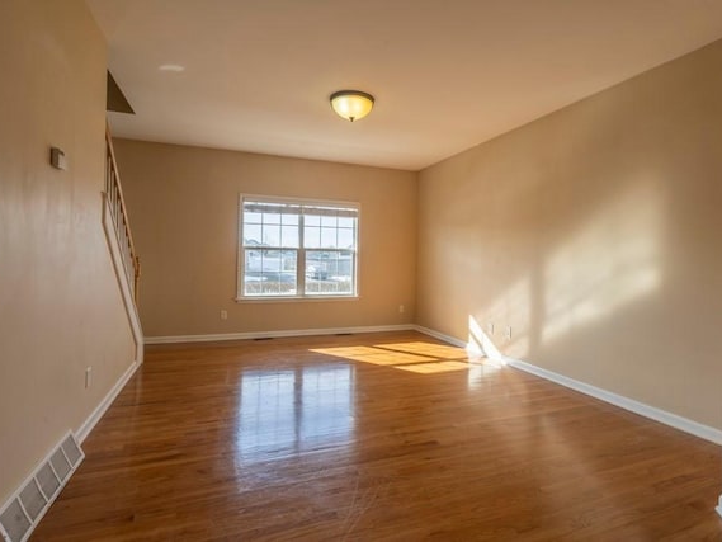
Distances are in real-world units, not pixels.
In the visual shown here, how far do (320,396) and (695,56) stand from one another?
3820 mm

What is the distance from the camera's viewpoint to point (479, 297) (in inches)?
203

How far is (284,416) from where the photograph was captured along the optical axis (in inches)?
118

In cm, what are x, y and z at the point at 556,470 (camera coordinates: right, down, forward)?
(112, 114, 225)

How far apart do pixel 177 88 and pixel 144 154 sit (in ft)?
6.83

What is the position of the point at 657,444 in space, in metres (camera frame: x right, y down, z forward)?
(1.96, 1.15, 2.59)

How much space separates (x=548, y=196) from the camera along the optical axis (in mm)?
4033

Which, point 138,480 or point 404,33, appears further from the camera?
point 404,33

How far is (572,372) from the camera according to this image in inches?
148

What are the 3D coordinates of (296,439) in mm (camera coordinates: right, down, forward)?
(-422, 1109, 2625)

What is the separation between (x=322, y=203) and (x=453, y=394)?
3.70 m

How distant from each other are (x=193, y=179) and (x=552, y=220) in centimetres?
462

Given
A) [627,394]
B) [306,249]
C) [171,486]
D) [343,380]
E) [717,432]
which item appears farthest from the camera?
[306,249]

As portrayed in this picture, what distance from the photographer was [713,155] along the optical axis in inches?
104

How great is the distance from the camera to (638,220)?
314cm

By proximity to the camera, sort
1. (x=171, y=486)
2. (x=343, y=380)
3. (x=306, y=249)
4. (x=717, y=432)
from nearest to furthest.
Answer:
(x=171, y=486) < (x=717, y=432) < (x=343, y=380) < (x=306, y=249)

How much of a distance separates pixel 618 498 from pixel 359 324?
15.5ft

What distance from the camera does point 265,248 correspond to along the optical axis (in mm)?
5958

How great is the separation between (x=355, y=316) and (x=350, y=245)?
116cm

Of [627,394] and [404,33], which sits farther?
[627,394]

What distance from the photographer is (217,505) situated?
1.90 m

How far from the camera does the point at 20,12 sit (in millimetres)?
1767

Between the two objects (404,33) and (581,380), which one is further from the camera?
(581,380)
